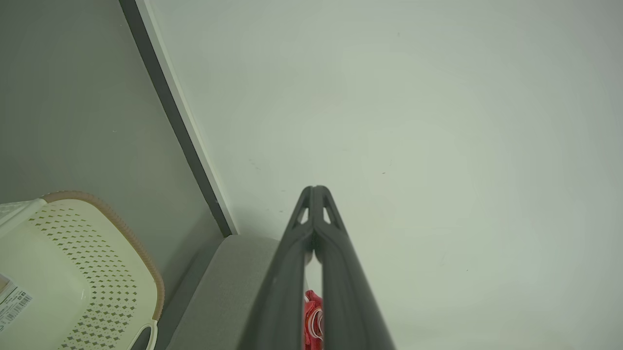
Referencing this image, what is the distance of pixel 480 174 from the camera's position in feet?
2.06

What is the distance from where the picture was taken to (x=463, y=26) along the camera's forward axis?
1.539ft

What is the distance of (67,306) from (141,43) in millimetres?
569

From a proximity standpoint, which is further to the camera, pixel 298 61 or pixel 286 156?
pixel 286 156

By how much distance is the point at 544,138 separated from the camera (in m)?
0.55

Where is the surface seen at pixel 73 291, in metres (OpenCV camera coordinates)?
(-0.435, 0.193, 0.402)

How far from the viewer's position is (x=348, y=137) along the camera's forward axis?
0.63 m

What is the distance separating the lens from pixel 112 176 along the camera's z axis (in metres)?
0.49

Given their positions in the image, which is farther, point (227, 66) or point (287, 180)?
point (287, 180)

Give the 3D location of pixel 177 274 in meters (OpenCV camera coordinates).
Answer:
(-0.393, 0.260, 0.677)

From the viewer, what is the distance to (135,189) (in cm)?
55.0

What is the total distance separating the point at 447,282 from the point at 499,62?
0.70 m

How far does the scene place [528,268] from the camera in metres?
0.77

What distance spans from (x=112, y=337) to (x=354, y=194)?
65.0cm

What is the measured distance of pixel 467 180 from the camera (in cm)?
64.6

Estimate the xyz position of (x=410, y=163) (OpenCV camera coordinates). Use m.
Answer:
(0.273, -0.064, 0.659)

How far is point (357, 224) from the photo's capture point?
0.80m

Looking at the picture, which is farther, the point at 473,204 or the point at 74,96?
the point at 473,204

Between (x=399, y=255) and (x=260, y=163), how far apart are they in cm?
55.9

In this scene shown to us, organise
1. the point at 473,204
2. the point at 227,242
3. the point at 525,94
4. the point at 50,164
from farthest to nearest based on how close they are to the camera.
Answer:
the point at 227,242 → the point at 473,204 → the point at 525,94 → the point at 50,164

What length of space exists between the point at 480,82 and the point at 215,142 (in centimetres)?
68.4

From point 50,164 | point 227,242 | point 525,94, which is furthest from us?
point 227,242

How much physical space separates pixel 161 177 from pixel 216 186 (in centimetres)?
16.0
